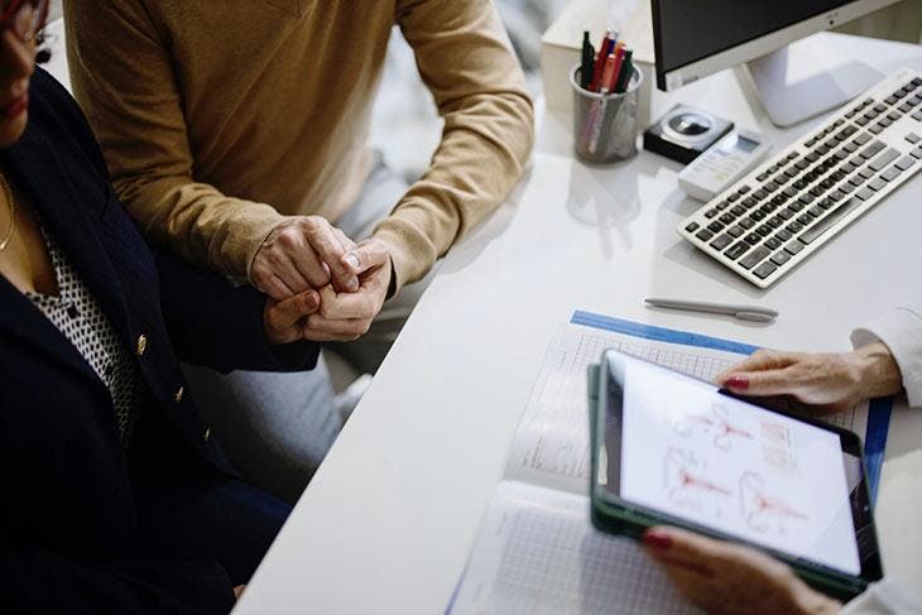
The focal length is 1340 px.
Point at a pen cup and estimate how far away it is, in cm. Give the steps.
Pixel: (605, 121)
Edges: (603, 163), (632, 67)
Span in the image = sqrt((632 - 603)^2 + (163 - 67)^2) = 100 px
Physical span ≈ 11.3 cm
Depth = focal length * physical span / span in the image = 1340 * 11.3 / 100 = 151.4 cm
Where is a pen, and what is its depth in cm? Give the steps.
Pixel: (716, 308)
Edges: (644, 299), (777, 316)
Span in the image = sqrt((777 - 644)^2 + (316 - 299)^2) = 134 px
Physical span ≈ 13.4 cm
Depth = focal length * physical span / span in the image = 1340 * 13.4 / 134 = 134.0 cm
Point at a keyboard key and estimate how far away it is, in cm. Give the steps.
Pixel: (829, 220)
Edges: (801, 240), (859, 198)
Span in the image = sqrt((859 - 801)^2 + (240 - 198)^2) = 72 px
Physical span ≈ 7.5 cm
Depth = focal length * physical span / span in the image = 1340 * 7.5 / 72 = 139.6 cm
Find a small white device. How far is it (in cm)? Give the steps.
Pixel: (723, 164)
Edges: (685, 191), (763, 138)
Span in the image = sqrt((763 - 685)^2 + (191 - 138)^2) = 94 px
Physical span ≈ 10.5 cm
Depth = focal length * physical span / span in the image = 1340 * 10.5 / 94 = 149.7 cm
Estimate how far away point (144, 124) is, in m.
1.511
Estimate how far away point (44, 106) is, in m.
1.361
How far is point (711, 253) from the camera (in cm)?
139.1
